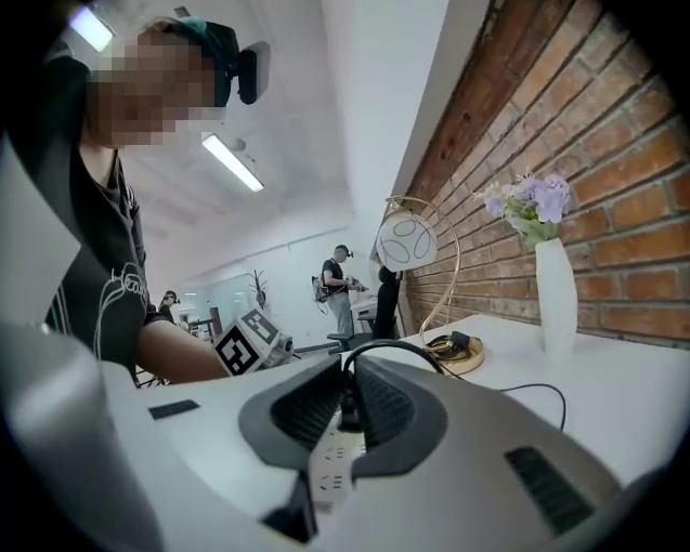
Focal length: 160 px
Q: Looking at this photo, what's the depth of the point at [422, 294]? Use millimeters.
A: 1133 millimeters
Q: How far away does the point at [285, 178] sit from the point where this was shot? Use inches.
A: 106.7 inches
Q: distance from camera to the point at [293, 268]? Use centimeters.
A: 311.0 centimeters
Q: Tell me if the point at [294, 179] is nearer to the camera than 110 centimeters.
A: No
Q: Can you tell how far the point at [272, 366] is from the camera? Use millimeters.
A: 194 millimeters
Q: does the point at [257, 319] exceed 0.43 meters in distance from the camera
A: No
